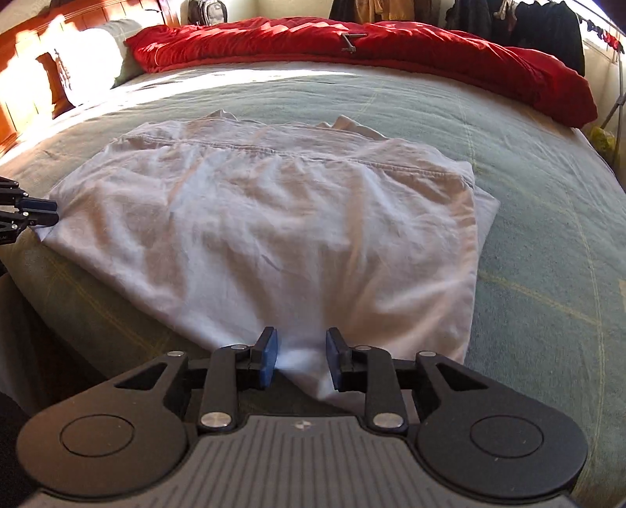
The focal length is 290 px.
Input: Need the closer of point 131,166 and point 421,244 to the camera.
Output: Point 421,244.
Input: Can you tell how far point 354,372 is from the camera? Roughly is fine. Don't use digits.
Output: Nine centimetres.
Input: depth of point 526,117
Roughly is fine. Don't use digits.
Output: Forty-four centimetres.
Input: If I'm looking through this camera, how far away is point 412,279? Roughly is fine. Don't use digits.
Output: Seventeen centimetres.
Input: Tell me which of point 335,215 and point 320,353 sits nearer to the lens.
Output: Point 320,353.
